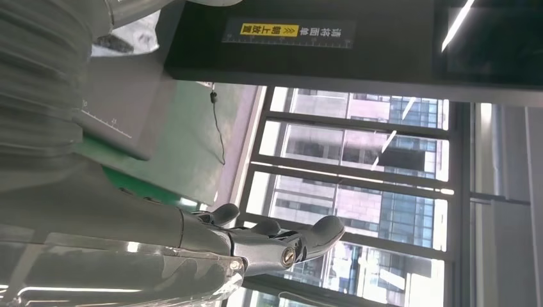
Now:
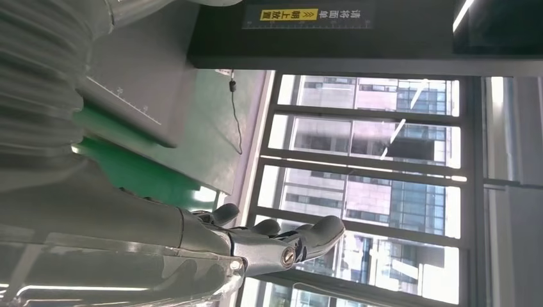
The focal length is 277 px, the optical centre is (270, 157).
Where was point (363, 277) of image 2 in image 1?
[351, 285]
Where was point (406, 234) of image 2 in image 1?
[393, 245]
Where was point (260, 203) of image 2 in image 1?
[249, 210]
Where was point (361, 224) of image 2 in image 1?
[350, 233]
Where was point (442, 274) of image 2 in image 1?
[429, 284]
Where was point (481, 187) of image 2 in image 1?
[467, 200]
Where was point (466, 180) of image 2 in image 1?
[453, 193]
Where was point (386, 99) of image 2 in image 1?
[379, 108]
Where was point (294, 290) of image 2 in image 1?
[281, 298]
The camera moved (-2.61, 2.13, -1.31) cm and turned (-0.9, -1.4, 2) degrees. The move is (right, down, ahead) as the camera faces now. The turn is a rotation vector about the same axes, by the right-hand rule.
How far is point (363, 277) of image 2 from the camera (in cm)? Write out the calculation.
In image 1: (351, 285)
Lens distortion: small
Corrected for the turn = (351, 285) rotated by (0.9, 1.4, -2) degrees = (362, 278)
Disparity in x = 362 - 363 = -1 px, too small to triangulate
Estimated depth: about 237.2 cm
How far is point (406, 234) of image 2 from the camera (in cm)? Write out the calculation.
In image 1: (393, 245)
Lens distortion: small
Corrected for the turn = (393, 245) rotated by (0.9, 1.4, -2) degrees = (404, 237)
Disparity in y = 237 - 234 = 3 px, too small to triangulate
Estimated depth: about 238.0 cm
